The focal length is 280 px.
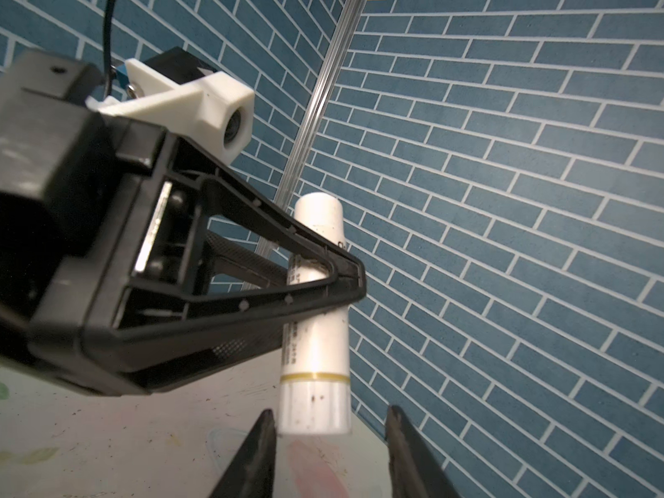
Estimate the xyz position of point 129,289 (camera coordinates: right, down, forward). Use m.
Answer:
(-0.045, 0.009, 0.062)

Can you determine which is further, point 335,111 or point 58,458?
point 335,111

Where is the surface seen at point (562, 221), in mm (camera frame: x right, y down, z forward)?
(375, -41, 467)

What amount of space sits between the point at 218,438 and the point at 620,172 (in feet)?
2.325

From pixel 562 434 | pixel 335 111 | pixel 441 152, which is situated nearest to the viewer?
pixel 562 434

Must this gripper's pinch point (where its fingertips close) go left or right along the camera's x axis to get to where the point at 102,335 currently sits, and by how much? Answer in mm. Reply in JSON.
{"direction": "left", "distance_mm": 45}

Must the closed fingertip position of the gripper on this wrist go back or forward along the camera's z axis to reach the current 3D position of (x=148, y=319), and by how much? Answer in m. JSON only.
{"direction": "back", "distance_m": 0.025}

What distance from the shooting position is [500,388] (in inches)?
19.06

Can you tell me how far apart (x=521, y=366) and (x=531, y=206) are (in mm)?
256

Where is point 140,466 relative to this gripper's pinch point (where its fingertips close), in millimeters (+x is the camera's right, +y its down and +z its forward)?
(-228, 191, 231)

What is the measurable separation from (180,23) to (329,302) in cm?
61.0

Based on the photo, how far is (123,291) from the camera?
6.1cm

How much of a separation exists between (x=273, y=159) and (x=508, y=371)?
0.676 m

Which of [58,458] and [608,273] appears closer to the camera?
[58,458]

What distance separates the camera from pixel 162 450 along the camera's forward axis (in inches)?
13.82

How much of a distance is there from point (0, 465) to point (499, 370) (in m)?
0.667

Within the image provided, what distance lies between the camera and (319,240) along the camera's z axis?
10.5 centimetres

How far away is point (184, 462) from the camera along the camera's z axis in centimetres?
35.0

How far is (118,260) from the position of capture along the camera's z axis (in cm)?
6.4

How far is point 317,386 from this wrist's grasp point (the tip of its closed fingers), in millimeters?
16

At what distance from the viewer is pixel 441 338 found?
0.547 meters

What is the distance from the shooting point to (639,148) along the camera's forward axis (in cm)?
42.8

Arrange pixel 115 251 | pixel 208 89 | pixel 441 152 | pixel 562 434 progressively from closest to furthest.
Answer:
pixel 115 251, pixel 208 89, pixel 562 434, pixel 441 152

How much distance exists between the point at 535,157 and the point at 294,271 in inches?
21.92

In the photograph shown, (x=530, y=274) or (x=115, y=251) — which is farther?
(x=530, y=274)

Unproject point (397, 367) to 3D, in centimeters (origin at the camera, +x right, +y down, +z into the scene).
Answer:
(13.8, 23.6, 58.9)

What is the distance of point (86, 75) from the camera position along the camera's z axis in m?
0.071
